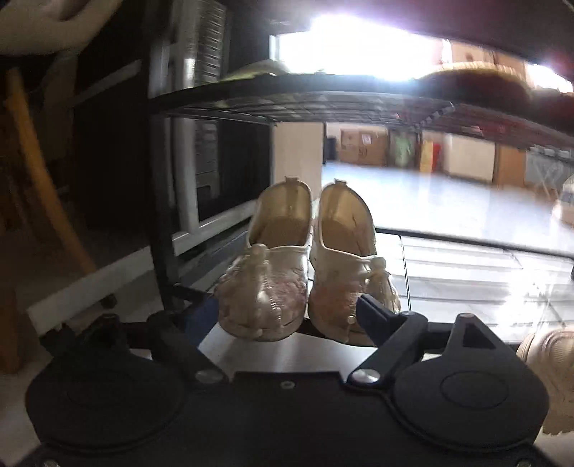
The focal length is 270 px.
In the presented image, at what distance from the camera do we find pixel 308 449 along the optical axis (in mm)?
38

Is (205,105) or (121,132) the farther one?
(121,132)

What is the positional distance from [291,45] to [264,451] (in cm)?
74.6

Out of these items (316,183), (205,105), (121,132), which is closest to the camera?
(205,105)

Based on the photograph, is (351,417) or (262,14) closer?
(351,417)

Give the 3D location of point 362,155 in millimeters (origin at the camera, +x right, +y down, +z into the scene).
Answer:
(701, -770, 2385)

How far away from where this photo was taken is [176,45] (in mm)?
309

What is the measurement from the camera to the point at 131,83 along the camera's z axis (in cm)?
37.7

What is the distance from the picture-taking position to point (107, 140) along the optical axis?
17.80 inches

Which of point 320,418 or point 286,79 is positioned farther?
point 286,79

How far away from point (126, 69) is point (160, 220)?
0.35 meters

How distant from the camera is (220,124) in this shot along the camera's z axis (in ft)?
1.67

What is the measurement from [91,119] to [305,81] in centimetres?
56.2

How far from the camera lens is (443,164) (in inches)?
86.61

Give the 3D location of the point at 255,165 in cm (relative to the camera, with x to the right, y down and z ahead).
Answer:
(-6.6, -14.5, 52.9)

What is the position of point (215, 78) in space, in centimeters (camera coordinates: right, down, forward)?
(-14.6, -32.0, 46.1)

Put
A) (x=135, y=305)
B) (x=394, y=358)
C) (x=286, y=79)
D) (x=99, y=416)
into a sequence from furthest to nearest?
(x=135, y=305), (x=286, y=79), (x=394, y=358), (x=99, y=416)

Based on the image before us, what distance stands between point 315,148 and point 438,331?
2.947 feet

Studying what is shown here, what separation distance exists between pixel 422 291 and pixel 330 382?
1.204ft

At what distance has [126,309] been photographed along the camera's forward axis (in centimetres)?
31.4

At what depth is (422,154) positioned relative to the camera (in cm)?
234.8

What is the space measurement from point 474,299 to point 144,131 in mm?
495

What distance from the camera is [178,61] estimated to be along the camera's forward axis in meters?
0.32
